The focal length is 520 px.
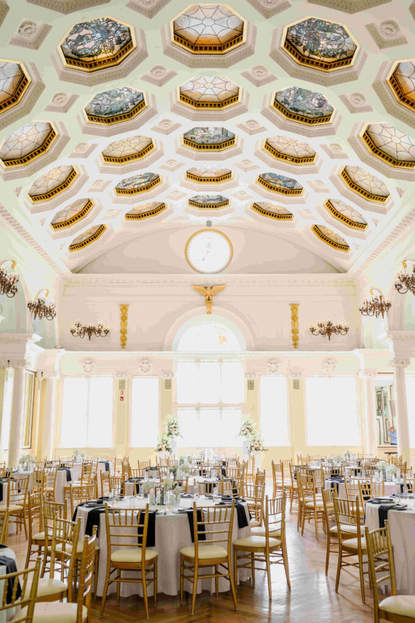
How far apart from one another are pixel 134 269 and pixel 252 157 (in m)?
6.89

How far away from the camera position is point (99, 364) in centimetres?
1928

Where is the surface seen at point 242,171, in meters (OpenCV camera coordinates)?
(1.07, -4.24, 15.91)

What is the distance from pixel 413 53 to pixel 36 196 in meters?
9.66

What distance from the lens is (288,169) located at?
14961 mm

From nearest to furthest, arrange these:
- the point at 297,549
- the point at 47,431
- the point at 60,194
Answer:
the point at 297,549, the point at 60,194, the point at 47,431

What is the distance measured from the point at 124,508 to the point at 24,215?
1017cm

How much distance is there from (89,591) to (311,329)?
13.1 metres

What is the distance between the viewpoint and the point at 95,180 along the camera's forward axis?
15.0m

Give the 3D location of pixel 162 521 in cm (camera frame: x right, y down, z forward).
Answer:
(-53, 248, 618)

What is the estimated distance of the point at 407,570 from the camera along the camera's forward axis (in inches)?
233

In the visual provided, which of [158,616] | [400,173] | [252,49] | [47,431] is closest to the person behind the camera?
[158,616]

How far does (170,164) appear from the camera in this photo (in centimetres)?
1560

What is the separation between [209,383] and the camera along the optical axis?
1980 cm

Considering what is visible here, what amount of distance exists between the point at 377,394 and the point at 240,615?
15.4 m

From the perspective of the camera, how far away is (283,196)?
1695 centimetres

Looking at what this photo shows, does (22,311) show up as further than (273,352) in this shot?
No

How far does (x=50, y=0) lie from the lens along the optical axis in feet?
26.8

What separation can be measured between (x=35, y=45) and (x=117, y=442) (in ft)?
43.9

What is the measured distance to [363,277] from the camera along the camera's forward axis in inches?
746

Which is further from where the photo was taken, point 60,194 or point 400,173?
point 60,194

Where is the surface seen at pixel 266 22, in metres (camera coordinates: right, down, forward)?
(1.03, -5.11, 9.27)

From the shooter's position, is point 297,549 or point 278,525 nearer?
point 297,549
